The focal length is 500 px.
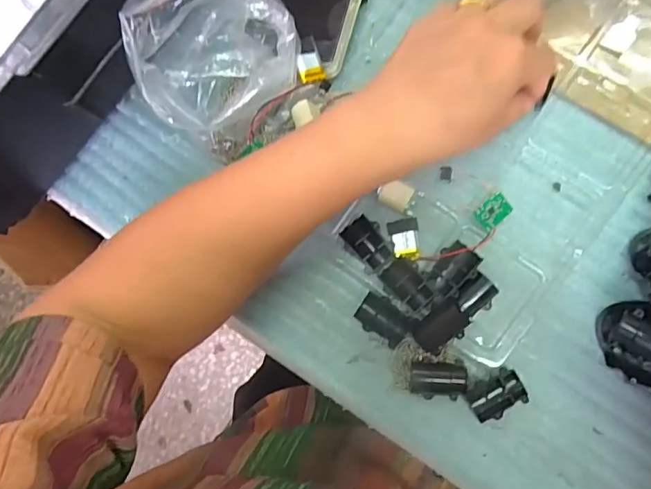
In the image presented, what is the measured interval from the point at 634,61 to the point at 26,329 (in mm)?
415

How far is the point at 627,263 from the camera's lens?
1.106ft

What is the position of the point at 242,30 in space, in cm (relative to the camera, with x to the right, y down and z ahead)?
(-5.6, -14.3, 34.0)

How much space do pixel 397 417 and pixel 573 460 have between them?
4.71 inches

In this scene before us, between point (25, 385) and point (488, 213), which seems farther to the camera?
point (488, 213)

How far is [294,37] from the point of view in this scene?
1.094 ft

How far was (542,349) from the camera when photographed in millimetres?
337

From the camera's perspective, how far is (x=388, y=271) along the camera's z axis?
0.349 metres

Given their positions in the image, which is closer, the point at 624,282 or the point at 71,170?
the point at 624,282

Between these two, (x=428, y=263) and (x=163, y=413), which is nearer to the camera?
(x=428, y=263)

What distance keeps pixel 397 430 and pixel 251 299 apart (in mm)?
140

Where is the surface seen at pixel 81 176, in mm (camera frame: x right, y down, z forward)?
(-194, -54, 403)

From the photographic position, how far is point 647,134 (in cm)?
34.1

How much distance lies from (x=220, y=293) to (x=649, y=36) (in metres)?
0.339

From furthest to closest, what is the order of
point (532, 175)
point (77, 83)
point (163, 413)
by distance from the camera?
point (163, 413) > point (532, 175) > point (77, 83)

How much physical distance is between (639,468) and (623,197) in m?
0.181

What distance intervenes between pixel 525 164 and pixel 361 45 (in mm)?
151

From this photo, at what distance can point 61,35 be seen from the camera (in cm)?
29.0

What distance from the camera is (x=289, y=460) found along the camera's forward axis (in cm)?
34.4

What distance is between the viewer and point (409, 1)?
0.385 metres

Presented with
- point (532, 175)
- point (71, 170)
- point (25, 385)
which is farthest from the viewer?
point (71, 170)

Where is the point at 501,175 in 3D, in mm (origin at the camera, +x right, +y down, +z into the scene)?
(125, -49, 355)

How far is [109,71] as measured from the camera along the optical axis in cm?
33.6
